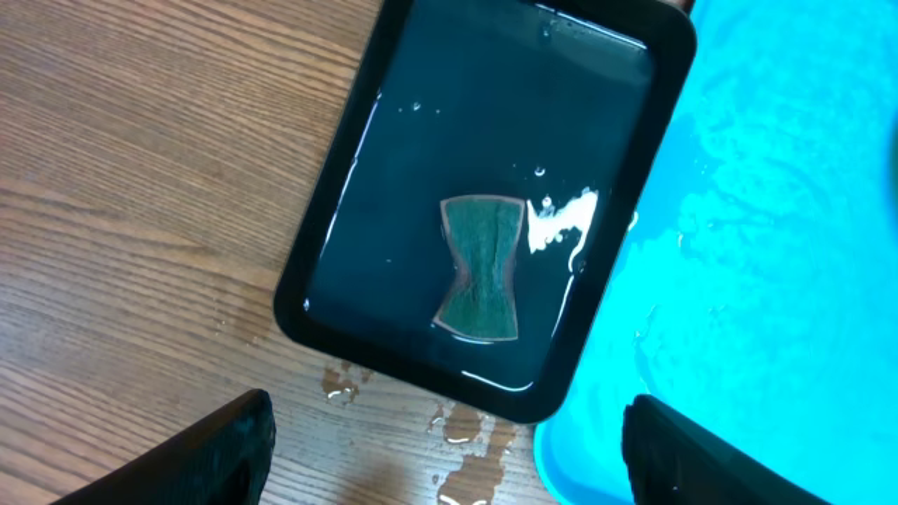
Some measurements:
> Camera view: the green sponge located at 481,267 left or right of the gripper?
right
> Suppose you drive the end effector forward by 4.3 in. Would you still come up short of the green sponge located at 481,267? Return a boolean.
True
